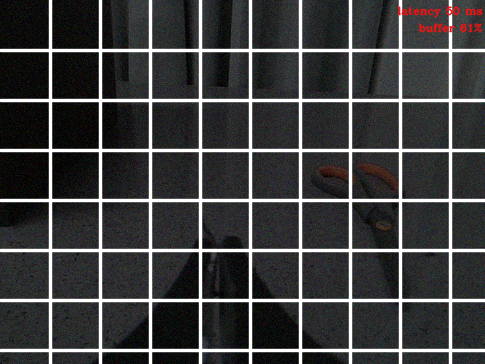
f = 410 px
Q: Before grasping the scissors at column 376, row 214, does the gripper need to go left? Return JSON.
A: {"estimate": false}
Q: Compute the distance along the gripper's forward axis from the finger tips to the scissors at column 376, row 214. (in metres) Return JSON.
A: {"estimate_m": 0.187}
